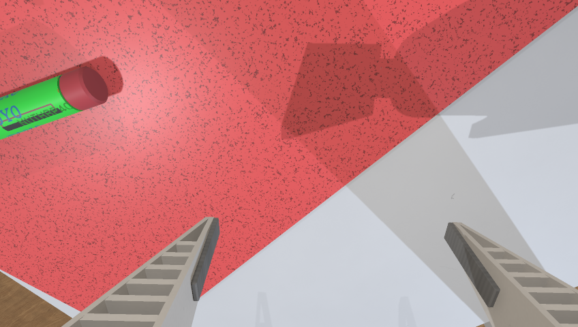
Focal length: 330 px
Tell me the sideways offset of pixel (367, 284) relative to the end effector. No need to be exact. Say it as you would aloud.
thirty-five millimetres right

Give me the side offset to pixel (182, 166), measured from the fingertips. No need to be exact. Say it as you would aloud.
seventy-two millimetres left

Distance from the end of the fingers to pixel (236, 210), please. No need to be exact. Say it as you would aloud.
seventy-seven millimetres

